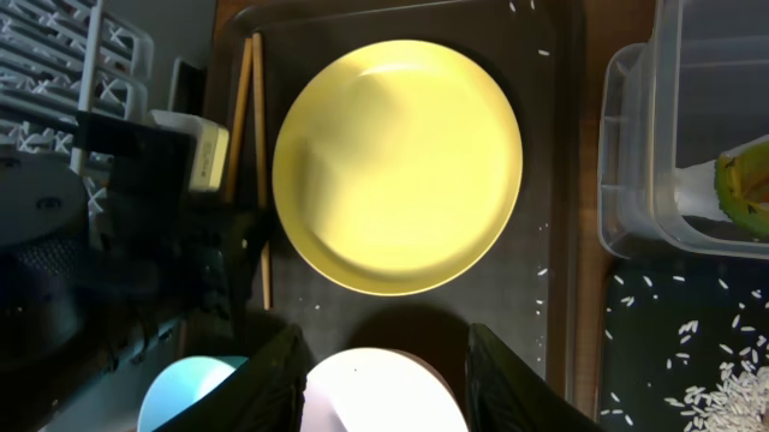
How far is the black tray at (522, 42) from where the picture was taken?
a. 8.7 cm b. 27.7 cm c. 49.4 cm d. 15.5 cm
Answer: b.
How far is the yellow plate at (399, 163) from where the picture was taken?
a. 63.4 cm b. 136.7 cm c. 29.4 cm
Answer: c.
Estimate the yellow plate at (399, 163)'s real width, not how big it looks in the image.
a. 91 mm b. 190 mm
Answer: b.
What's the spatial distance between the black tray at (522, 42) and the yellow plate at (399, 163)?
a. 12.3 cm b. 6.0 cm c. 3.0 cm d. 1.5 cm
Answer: a.
